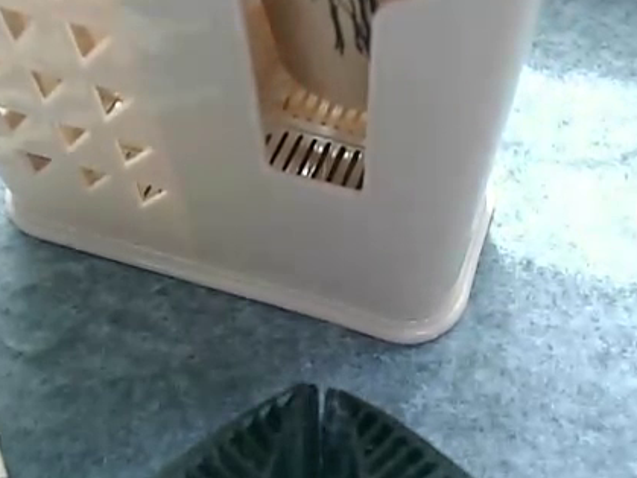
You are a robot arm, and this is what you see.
Q1. Which one's further back, the surface at (128,67) or the surface at (573,472)?
A1. surface at (573,472)

Q2. What is the Euclidean distance between the surface at (455,218) and the surface at (128,67) in centimeters? No need to be exact. Number only.
A2. 7

Q3. Report the point-to-point distance between the surface at (573,472) and the surface at (151,344). In centimeters, please. No need to be exact. Number only.
A3. 11

Q4. Is the surface at (151,344) nearer to the camera than the surface at (455,218), or the other way round?
A4. surface at (455,218)

Q5. Work out how far the surface at (79,385) is from the surface at (531,124). In centimeters, please. No need to be exact. Number only.
A5. 17

Q6. Going by depth from the camera, is the surface at (531,124) the nearer one relative to the surface at (79,385)? Reply YES or NO.
A6. NO

Q7. Give me the depth of the surface at (178,318). In centimeters, please. No need to be exact. Number only.
A7. 19

